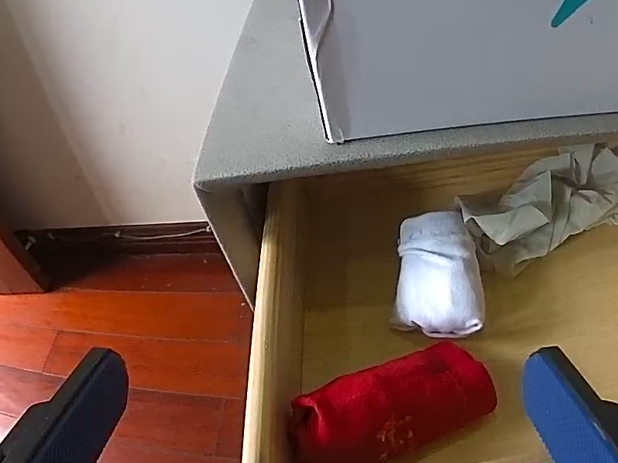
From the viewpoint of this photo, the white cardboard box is twenty-four centimetres away.
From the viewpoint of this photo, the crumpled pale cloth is thirty-four centimetres away.
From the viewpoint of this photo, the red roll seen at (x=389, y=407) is twenty-four centimetres away.
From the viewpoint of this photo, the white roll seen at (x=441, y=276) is thirty-one centimetres away.
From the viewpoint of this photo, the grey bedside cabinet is thirty-two centimetres away.
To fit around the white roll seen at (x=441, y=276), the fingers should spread six centimetres.
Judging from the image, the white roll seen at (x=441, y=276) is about nine centimetres long.
